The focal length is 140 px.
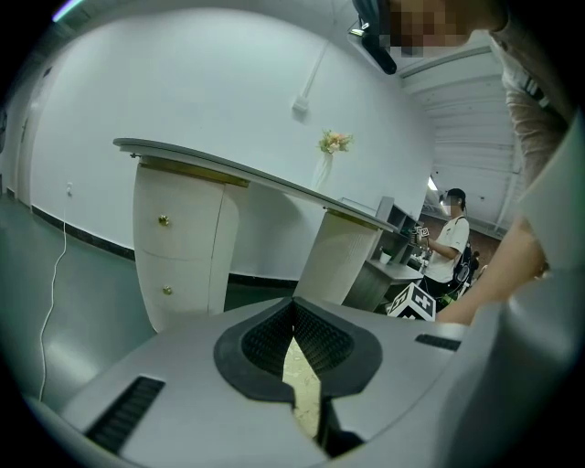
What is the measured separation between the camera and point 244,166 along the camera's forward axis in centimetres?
26.2

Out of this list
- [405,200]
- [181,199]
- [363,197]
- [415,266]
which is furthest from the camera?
[415,266]

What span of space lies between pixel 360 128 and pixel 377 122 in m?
0.248

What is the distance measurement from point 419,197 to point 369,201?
107.2 cm

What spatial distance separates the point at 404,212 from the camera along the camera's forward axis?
3.884 feet

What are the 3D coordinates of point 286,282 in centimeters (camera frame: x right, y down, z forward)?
(-6.1, 42.3, 111.0)

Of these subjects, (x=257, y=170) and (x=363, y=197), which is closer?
(x=257, y=170)

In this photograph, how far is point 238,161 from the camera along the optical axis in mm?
725

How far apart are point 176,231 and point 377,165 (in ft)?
4.664

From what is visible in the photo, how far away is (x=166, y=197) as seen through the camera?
250 millimetres

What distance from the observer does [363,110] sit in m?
0.856

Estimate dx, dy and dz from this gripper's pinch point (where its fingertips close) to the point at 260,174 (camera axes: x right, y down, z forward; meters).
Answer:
(-0.082, -0.180, 0.176)

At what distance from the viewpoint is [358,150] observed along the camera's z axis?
95.8 cm

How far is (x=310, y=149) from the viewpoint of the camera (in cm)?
84.0

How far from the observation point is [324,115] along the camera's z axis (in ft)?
2.585

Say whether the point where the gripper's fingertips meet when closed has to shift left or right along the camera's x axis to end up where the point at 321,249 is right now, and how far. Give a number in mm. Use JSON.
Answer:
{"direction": "right", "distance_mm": 124}

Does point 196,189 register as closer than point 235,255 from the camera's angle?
Yes

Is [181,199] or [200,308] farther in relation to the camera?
[200,308]

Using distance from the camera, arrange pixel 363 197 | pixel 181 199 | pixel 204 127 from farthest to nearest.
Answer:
pixel 363 197 > pixel 204 127 > pixel 181 199

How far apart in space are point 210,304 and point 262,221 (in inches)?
22.31

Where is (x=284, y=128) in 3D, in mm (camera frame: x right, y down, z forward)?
(-57, -646, 745)

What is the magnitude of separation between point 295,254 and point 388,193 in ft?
3.600

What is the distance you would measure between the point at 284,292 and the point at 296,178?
870mm

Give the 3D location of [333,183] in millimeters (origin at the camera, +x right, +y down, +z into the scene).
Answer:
(289, -360, 970)

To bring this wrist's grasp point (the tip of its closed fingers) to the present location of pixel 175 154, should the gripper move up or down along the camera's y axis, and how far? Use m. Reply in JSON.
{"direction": "up", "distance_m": 0.195}

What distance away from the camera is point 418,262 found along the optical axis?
293.3 cm

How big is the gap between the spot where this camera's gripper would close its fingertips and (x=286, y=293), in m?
1.057
